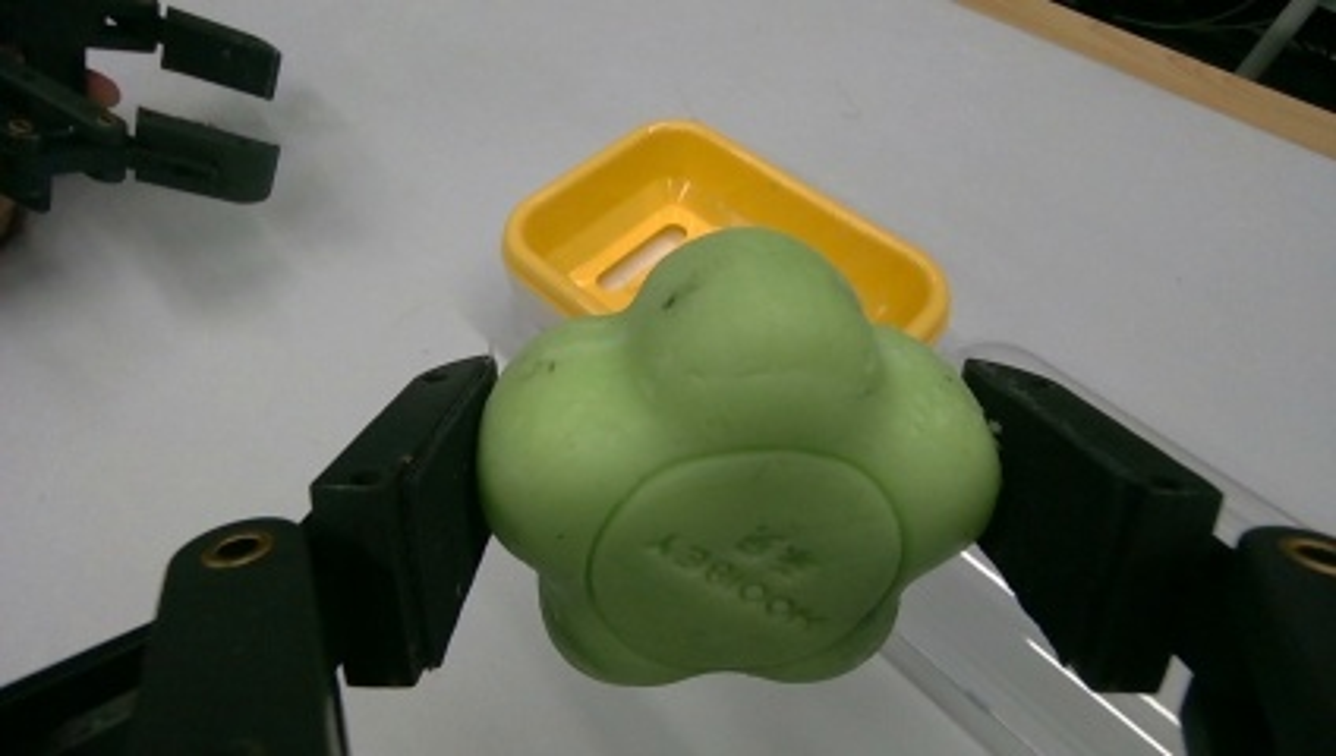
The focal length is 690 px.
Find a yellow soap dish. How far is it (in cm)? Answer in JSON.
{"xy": [675, 184], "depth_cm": 26.2}
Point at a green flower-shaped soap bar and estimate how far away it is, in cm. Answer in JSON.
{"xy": [738, 455], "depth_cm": 7.0}
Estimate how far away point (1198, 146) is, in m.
0.304
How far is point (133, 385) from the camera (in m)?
0.227
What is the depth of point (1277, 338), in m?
0.244
